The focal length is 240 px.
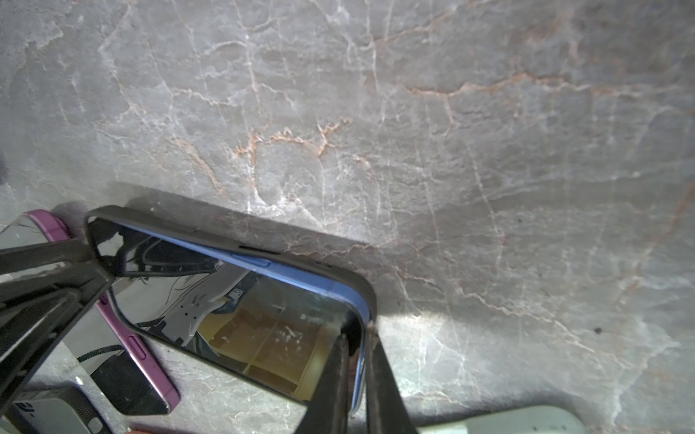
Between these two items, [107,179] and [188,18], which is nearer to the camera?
[188,18]

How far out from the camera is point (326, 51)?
3.20 inches

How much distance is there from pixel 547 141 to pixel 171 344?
0.20 m

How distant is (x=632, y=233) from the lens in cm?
7.4

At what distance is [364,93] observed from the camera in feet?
0.27

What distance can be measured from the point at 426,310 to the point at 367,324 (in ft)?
0.08

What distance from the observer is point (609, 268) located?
78 mm

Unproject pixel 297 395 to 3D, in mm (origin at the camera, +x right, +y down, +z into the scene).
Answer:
(-30, 89, 125)

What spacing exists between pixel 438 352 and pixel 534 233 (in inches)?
2.35

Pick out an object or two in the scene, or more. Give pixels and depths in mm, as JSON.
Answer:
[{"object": "phone case", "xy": [194, 236], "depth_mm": 110}]

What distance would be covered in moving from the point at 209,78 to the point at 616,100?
131 mm

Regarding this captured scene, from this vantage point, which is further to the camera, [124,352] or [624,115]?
[124,352]

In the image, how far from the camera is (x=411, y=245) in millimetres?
93

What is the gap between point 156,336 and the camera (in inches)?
5.60

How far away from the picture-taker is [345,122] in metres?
0.09

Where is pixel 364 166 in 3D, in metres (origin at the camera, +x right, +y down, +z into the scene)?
(0.003, -0.014, 0.089)

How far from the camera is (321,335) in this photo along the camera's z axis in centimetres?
11.2

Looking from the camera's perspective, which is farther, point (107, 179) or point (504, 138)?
point (107, 179)
